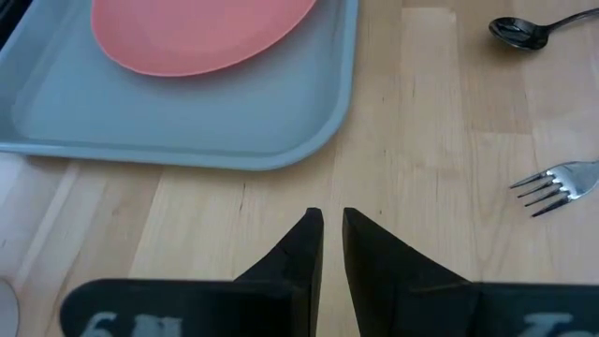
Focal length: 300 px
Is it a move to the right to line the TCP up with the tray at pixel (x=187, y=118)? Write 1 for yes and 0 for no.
0
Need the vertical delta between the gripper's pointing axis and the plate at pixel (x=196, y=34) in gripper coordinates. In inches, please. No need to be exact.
Seen from the wrist camera, the plate sits off the gripper axis vertically, at 3 inches up.
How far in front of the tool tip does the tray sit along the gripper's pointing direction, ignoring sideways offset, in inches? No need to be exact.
The forward distance from the fingertips along the tool axis to the tray is 7 inches.
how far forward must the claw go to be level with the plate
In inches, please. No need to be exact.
The forward offset of the plate from the gripper's fingertips along the gripper's axis is 10 inches.
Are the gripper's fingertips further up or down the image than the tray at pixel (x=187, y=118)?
The gripper's fingertips are further down in the image.
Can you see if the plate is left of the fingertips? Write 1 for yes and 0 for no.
1
